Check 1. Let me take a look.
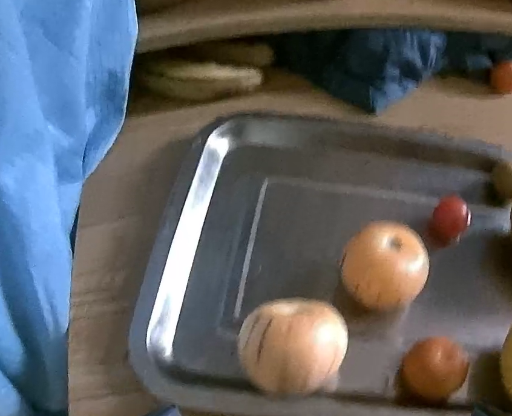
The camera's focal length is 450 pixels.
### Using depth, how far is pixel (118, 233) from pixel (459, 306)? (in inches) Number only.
8.1

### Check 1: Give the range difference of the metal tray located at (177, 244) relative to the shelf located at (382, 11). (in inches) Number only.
-2.6

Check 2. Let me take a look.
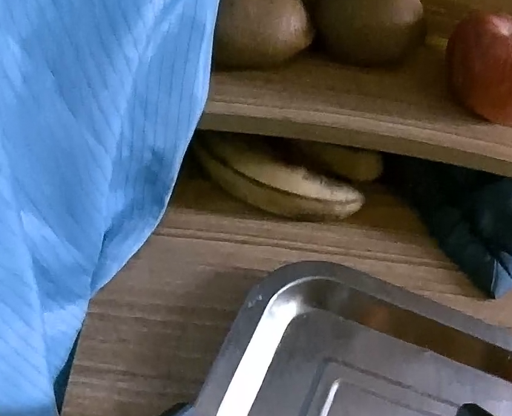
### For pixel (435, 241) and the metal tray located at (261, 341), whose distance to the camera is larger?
pixel (435, 241)

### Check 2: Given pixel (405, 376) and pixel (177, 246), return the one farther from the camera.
pixel (177, 246)

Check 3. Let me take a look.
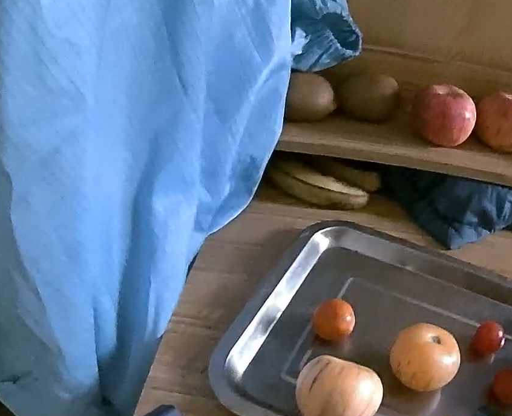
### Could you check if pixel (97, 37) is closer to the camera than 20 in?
Yes

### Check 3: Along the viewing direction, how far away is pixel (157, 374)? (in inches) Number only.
11.4

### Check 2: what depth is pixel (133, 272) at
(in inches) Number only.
9.3

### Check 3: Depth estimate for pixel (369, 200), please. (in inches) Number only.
18.0

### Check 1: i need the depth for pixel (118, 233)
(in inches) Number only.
10.7

